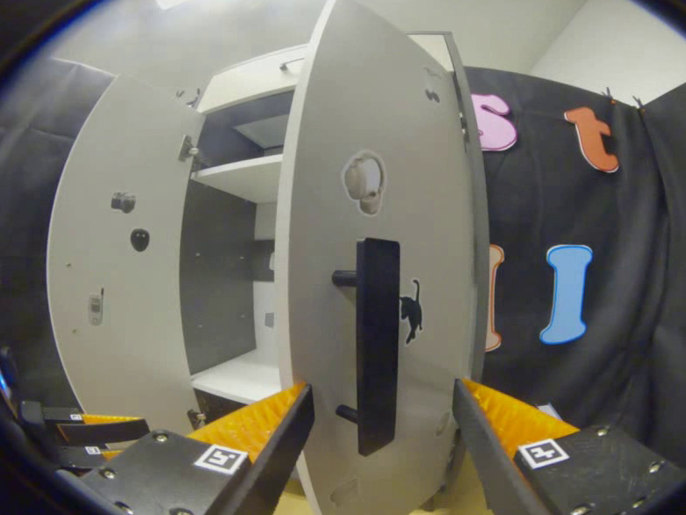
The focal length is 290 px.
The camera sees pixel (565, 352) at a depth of 55.2 cm.
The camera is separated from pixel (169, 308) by 44.8 cm.
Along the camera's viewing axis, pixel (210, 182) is 53.9 cm out.
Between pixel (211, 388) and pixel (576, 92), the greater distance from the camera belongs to pixel (576, 92).
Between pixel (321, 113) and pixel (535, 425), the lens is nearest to pixel (535, 425).
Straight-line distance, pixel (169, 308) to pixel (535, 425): 55.4 cm.
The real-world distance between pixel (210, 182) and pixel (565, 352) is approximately 102.7 cm.
